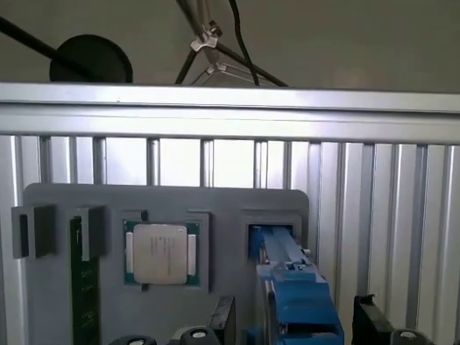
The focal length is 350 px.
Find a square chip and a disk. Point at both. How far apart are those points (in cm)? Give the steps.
Square chip: at (159, 252), depth: about 24.2 cm
Disk: at (289, 278), depth: about 13.6 cm
Difference in the image plane: about 8.4 cm
Depth difference = 24.2 - 13.6 = 10.6 cm
Total distance = sqrt(difference in the image plane^2 + depth difference^2) = sqrt(8.4^2 + 10.6^2) = 13.5 cm
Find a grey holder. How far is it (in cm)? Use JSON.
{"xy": [224, 207], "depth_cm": 25.1}
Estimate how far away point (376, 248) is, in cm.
26.6
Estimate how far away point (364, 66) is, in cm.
109.2
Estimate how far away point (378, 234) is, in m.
0.266
